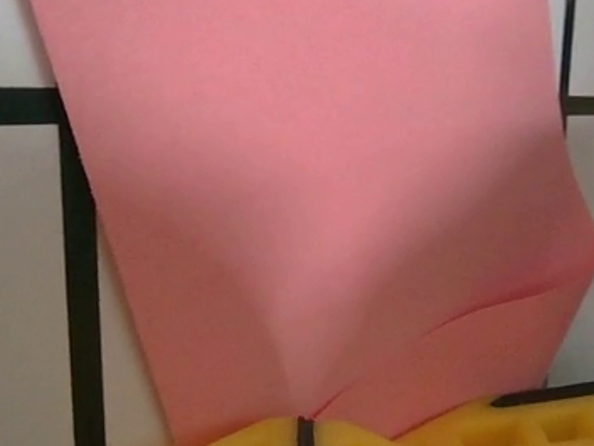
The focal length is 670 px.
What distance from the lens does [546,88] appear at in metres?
0.129

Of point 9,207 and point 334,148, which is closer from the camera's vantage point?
point 9,207

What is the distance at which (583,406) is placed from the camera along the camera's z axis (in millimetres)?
116

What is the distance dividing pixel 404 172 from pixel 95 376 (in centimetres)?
5.7

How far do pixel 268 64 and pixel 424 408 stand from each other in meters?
0.067

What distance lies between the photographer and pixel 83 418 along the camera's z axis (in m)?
0.081

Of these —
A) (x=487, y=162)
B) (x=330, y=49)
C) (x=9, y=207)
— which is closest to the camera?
(x=9, y=207)

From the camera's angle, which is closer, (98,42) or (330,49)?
(98,42)

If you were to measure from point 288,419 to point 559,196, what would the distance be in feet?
0.259

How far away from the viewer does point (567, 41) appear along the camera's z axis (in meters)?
0.132

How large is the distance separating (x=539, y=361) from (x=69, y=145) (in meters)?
0.102

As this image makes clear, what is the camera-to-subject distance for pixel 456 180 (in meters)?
0.116

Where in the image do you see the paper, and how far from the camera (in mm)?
(300, 106), 94 mm

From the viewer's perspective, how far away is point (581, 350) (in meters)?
0.154

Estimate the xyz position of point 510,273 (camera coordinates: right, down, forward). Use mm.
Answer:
(42, 10, 130)

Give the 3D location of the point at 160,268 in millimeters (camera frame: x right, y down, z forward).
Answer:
(-17, 6, 84)

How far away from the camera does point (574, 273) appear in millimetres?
141

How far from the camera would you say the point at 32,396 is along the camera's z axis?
7.7cm
